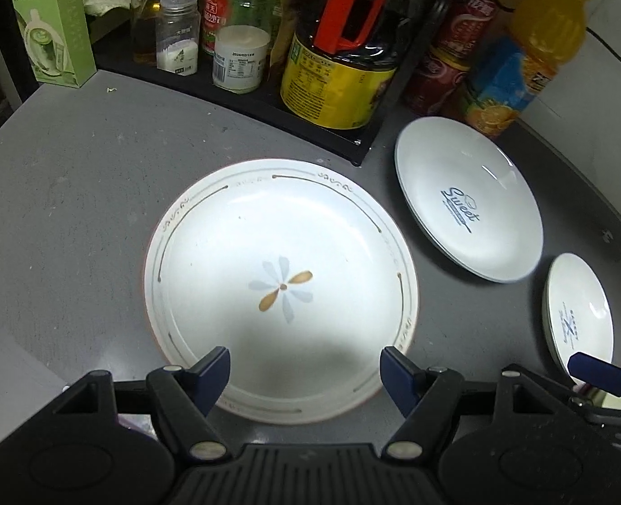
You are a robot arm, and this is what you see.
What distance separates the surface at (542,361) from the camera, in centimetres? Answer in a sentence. From the lens, the surface at (542,361) is about 28.7cm away.
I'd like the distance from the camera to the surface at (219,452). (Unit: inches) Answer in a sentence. The surface at (219,452) is at a depth of 2.3in.
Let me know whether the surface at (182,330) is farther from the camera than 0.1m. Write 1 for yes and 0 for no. 1
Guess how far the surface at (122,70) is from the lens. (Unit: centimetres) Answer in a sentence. In this image, the depth of the surface at (122,70) is roughly 30.2cm.
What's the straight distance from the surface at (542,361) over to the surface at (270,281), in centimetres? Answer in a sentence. The surface at (542,361) and the surface at (270,281) sit about 29.4cm from each other.
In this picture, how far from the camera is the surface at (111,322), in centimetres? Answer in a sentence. The depth of the surface at (111,322) is 21.5cm.
